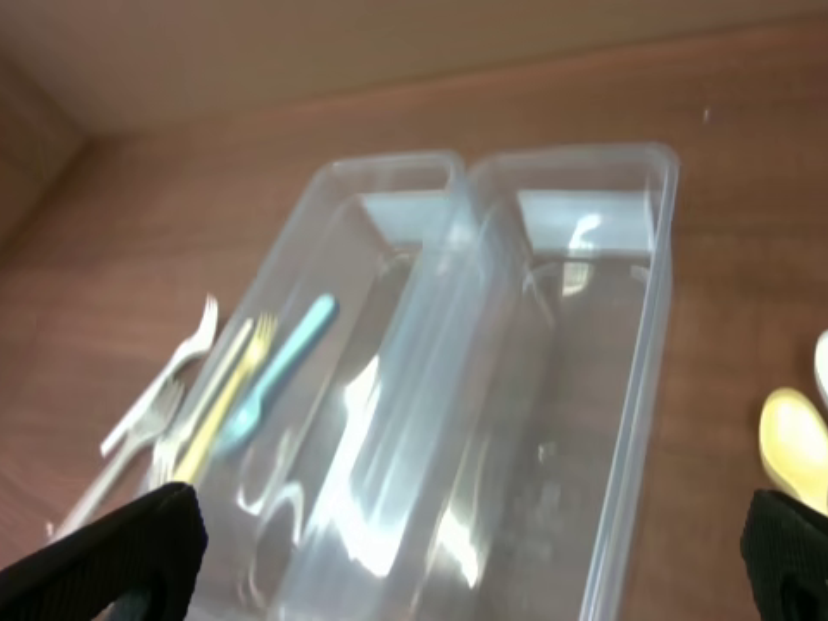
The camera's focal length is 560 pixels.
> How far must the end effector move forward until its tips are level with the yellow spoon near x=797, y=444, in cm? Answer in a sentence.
The gripper's remaining advance to be level with the yellow spoon near x=797, y=444 is 16.3 centimeters.
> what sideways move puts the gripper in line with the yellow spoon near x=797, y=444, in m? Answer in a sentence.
Lining my fingers up with the yellow spoon near x=797, y=444 takes a sideways move of 0.168 meters right.
